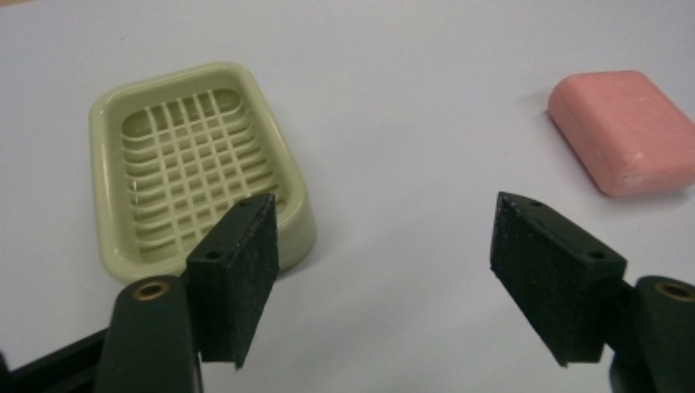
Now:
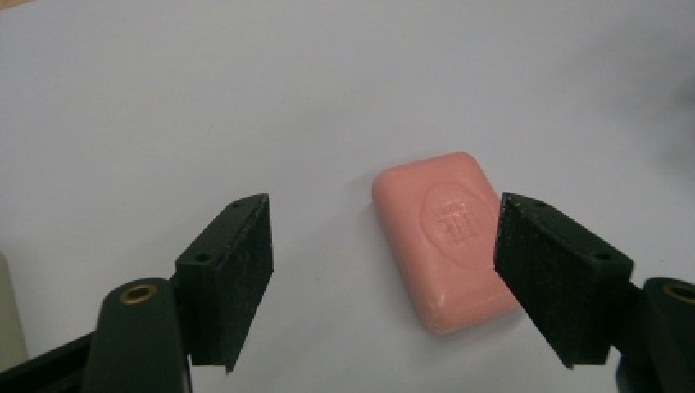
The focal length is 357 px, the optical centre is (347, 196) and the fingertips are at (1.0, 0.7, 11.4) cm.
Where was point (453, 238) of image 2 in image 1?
[640, 118]
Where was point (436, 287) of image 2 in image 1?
[629, 145]
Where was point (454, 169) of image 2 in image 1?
[631, 80]
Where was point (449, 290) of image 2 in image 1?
[643, 146]
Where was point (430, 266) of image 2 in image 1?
[622, 134]
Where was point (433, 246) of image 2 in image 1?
[623, 121]
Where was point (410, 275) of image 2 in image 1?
[601, 143]
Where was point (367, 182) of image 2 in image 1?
[542, 95]
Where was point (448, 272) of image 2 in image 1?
[639, 136]
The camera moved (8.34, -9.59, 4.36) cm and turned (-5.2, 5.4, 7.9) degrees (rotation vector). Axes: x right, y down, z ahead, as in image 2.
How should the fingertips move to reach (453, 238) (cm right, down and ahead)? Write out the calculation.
Same point in image 1: (640, 118)
Lens distortion: small
With the camera's turn undone = (640, 118) rotated by (5.2, -5.4, -7.9) degrees = (580, 54)
Parallax in y = 54 - 238 = -184 px
Pixels from centre = 54 - 196 = -142 px
Depth = (focal length * move down - pixels from centre * move ahead) / parallax = (357 * (-9.59) - (-142) * 4.36) / (-184) = (-3423.63 - (-619.12)) / (-184) = -2804.51 / (-184) = 15.2 cm
Right of the camera = (x - centre x) * depth / focal length = (453 - 347) * 15.2 / 357 = 4.5 cm
Down from the camera = (y - centre y) * depth / focal length = (238 - 196) * 15.2 / 357 = 1.8 cm
From the fingertips = (right, down, depth) - fingertips = (4.5, 1.8, 15.2) - (1.0, 0.7, 11.4) = (3.5, 1.1, 3.8) cm
Between the fingers? no
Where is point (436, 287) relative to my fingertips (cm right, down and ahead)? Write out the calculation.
Same point in image 1: (629, 145)
Lens distortion: small
With the camera's turn undone = (629, 145) rotated by (5.2, -5.4, -7.9) degrees = (572, 81)
Parallax in y = 81 - 287 = -206 px
Pixels from centre = 81 - 196 = -115 px
Depth = (focal length * move down - pixels from centre * move ahead) / parallax = (357 * (-9.59) - (-115) * 4.36) / (-206) = (-3423.63 - (-501.4)) / (-206) = -2922.23 / (-206) = 14.2 cm
Right of the camera = (x - centre x) * depth / focal length = (436 - 347) * 14.2 / 357 = 3.5 cm
Down from the camera = (y - centre y) * depth / focal length = (287 - 196) * 14.2 / 357 = 3.6 cm
From the fingertips = (right, down, depth) - fingertips = (3.5, 3.6, 14.2) - (1.0, 0.7, 11.4) = (2.5, 2.9, 2.8) cm
Between the fingers? no
